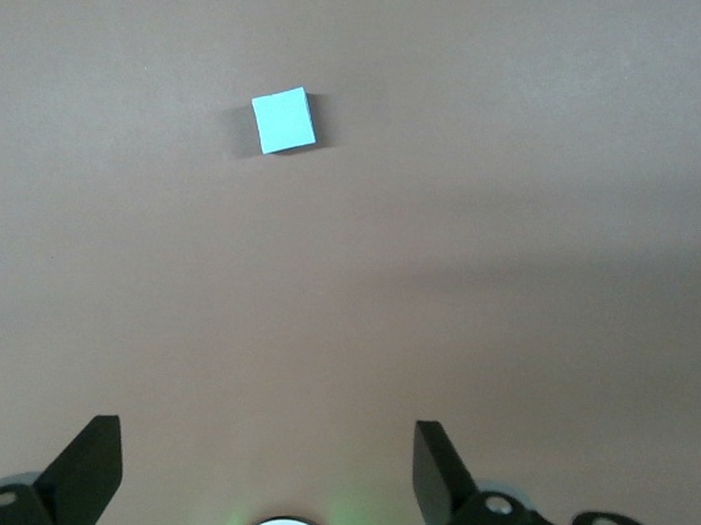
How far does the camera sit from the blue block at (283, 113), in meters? 0.538 m.
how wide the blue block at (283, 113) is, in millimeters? 57 mm.
